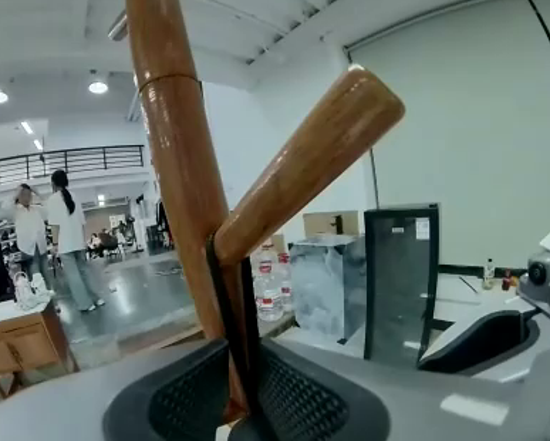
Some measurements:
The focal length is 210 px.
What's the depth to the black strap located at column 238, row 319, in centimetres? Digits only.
10.2
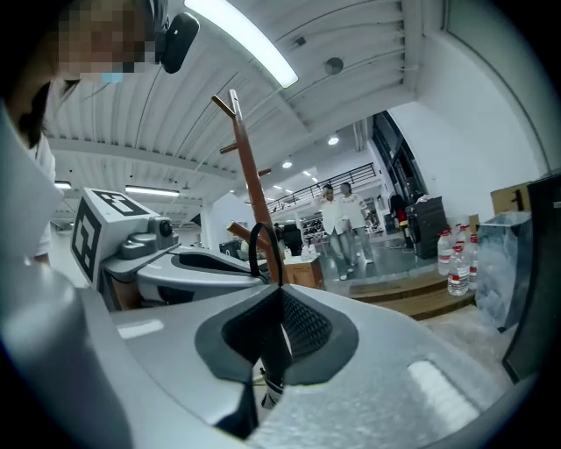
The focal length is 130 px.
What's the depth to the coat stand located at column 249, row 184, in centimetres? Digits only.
26.6
